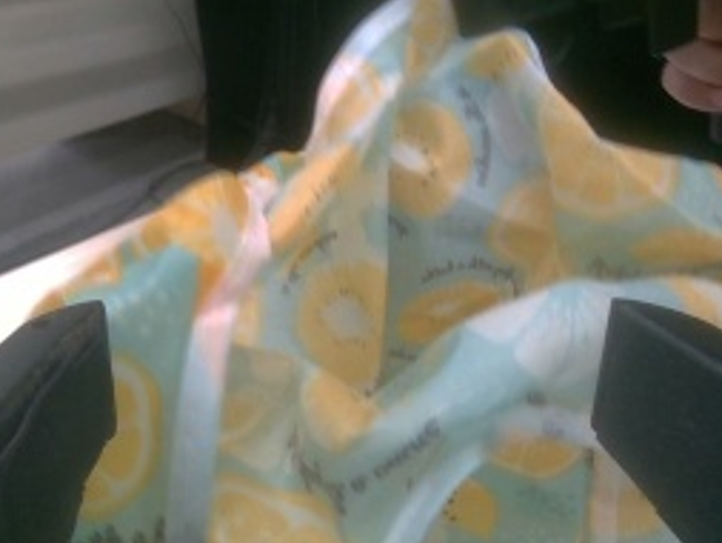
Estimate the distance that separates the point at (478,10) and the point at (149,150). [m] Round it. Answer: Approximately 1.9 meters.
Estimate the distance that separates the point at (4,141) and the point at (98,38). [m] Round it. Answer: Approximately 0.3 meters.
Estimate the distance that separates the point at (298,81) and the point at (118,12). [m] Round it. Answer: Approximately 0.5 meters.
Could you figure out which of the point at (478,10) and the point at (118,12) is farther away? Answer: The point at (118,12).
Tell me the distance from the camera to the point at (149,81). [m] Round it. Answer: Approximately 1.7 meters.
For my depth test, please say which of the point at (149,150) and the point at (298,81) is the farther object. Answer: The point at (149,150).
